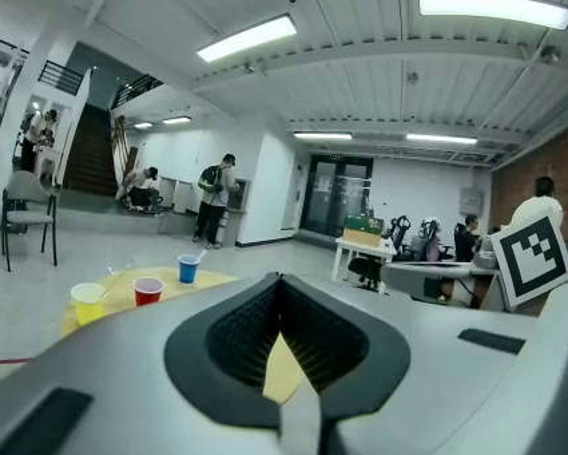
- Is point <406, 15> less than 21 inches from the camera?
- no
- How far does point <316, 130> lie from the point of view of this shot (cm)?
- about 412.5 centimeters
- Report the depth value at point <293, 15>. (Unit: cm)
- about 137.9 centimeters
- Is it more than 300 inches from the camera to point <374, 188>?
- no
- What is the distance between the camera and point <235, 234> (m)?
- about 4.050 meters
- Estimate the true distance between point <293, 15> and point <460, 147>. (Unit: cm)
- about 451.0 centimeters
